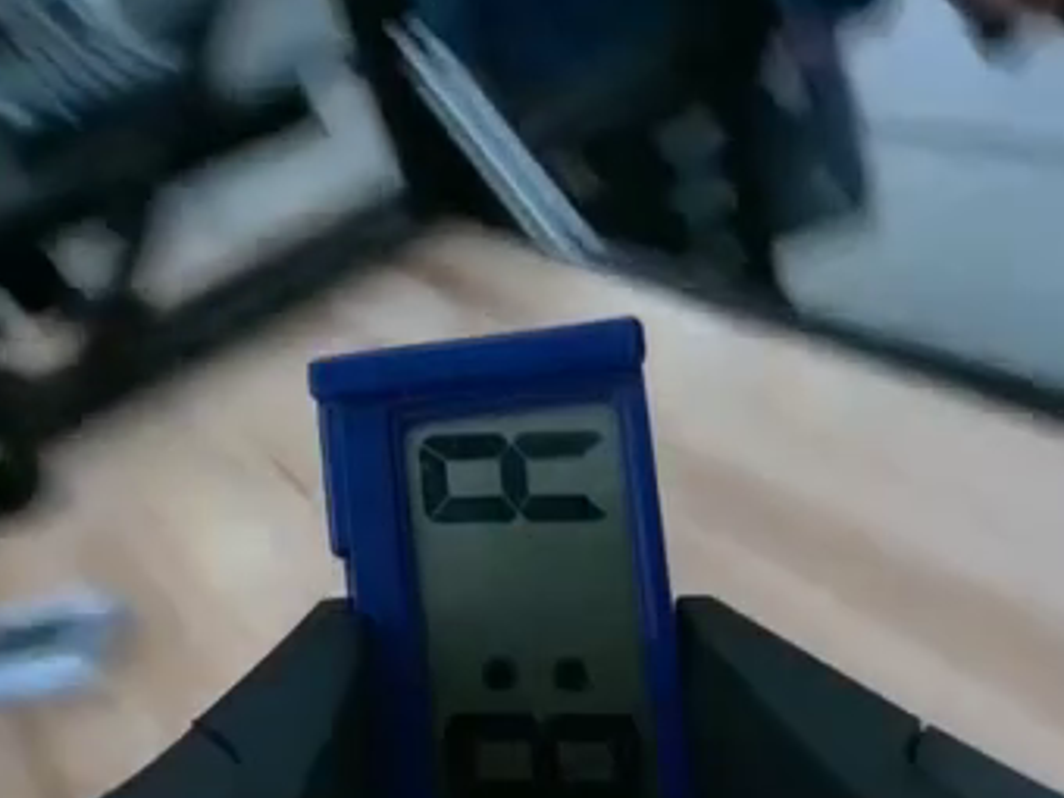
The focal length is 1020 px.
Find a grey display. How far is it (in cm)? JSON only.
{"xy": [517, 477], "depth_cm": 9.5}
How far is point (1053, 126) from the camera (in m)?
1.92
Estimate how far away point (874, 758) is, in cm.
7.0
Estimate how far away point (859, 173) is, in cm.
124.9
